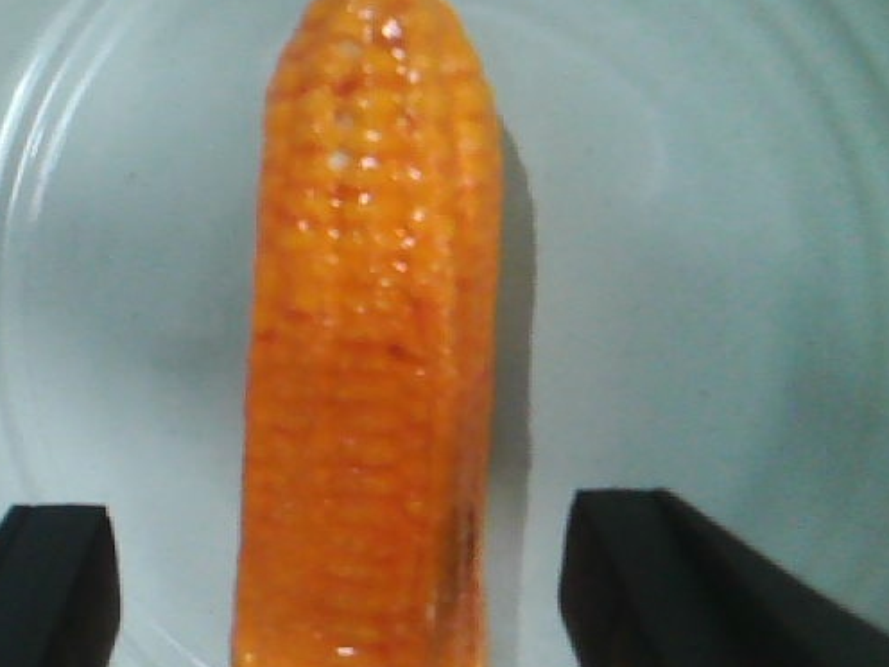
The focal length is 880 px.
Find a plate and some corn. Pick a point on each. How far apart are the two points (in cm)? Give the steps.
Plate: pixel (692, 74), depth ≈ 13.8 cm
Corn: pixel (357, 626), depth ≈ 12.8 cm
Offset across the image ≈ 9.8 cm
Depth offset = 13.8 - 12.8 = 1.0 cm
Straight-line distance = √(offset across the image² + depth offset²) = √(9.8² + 1.0²) = 9.9 cm
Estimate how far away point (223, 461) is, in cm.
17.6
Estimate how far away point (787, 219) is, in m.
0.135
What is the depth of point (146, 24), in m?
0.168
